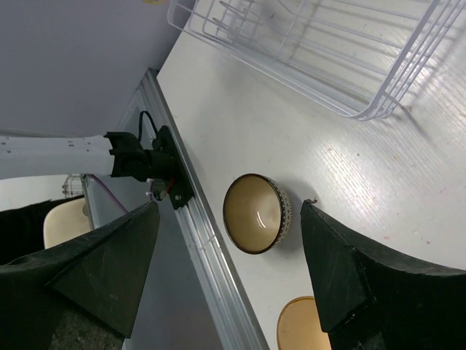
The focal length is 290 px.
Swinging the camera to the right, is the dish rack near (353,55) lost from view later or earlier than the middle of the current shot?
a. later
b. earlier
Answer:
a
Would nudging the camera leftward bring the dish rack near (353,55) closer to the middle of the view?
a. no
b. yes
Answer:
a
